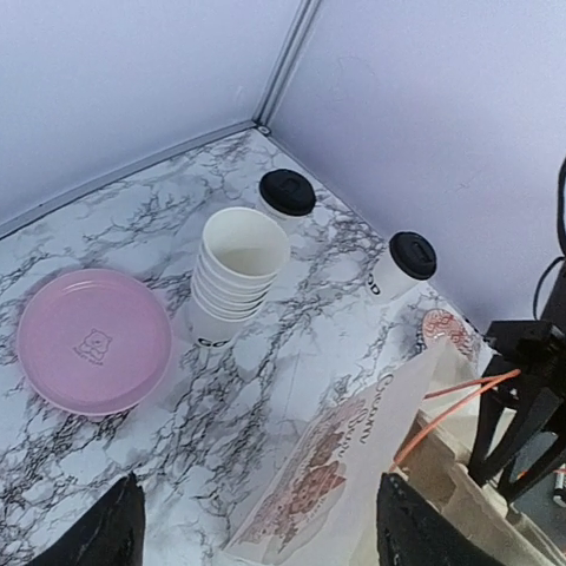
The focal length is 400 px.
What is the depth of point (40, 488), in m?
0.37
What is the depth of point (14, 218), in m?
0.54
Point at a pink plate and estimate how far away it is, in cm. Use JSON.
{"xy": [96, 335], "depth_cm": 48.1}
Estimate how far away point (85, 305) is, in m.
0.49
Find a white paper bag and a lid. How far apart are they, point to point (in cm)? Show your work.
White paper bag: pixel (313, 518), depth ≈ 27.6 cm
Lid: pixel (287, 189), depth ≈ 56.6 cm
Difference across the image ≈ 32.6 cm
Depth difference = 56.6 − 27.6 = 29.0 cm
Distance = √(difference across the image² + depth difference²) = √(32.6² + 29.0²) = 43.6 cm
